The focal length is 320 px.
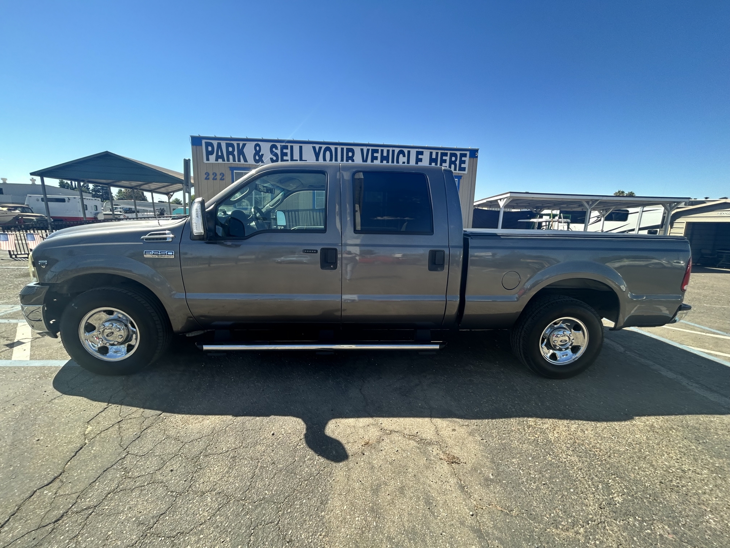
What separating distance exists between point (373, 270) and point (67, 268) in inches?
110

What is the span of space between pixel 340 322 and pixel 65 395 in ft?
8.35

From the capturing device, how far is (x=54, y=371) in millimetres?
3275

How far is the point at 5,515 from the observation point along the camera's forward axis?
175 centimetres

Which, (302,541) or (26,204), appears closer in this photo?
(302,541)

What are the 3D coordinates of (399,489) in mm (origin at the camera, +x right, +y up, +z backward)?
(213, -1321, -1969)

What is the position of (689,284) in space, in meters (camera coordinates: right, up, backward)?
(10.25, -0.33, -10.13)

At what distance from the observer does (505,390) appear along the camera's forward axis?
312cm

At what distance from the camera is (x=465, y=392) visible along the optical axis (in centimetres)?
308

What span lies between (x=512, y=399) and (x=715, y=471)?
129cm

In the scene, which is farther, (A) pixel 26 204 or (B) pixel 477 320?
(A) pixel 26 204

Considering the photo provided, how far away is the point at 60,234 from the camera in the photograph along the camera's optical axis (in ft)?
10.3

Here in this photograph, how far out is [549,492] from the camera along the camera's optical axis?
198cm

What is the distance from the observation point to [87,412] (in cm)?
265

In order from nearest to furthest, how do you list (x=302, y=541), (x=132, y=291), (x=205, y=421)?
(x=302, y=541), (x=205, y=421), (x=132, y=291)

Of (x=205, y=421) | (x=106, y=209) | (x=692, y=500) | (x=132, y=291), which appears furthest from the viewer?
(x=106, y=209)

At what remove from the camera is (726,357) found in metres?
4.00

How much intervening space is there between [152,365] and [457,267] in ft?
10.9

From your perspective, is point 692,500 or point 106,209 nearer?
point 692,500

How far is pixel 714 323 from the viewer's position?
5.55 metres

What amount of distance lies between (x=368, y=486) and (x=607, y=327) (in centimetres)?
487

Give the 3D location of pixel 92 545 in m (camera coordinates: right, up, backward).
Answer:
(-1.36, -1.35, -1.60)

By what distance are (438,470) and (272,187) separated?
8.95 ft
